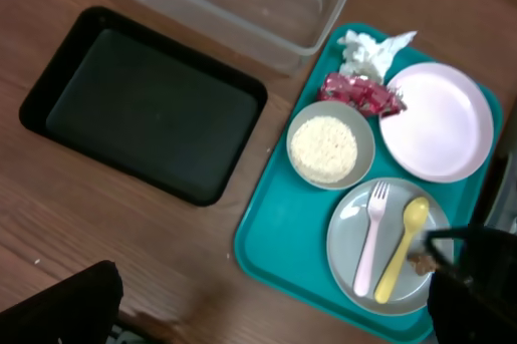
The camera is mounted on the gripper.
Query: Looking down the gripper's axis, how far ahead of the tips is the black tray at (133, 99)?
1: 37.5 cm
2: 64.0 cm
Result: 1
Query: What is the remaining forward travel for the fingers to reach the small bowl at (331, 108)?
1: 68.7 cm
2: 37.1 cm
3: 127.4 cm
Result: 2
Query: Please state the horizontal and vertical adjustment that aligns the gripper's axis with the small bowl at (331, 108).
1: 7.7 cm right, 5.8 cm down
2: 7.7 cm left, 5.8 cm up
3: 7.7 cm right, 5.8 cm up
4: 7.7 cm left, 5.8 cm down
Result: 1
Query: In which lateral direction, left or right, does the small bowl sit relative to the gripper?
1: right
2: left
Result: 1
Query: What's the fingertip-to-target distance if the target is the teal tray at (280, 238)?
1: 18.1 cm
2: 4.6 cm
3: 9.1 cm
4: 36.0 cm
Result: 4
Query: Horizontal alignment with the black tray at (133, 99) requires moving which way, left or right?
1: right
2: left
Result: 2
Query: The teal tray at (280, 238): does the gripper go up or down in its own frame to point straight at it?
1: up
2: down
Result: 2
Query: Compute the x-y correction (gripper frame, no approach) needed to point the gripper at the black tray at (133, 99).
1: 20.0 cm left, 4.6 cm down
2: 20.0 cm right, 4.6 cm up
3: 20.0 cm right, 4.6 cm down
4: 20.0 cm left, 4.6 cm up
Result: 1
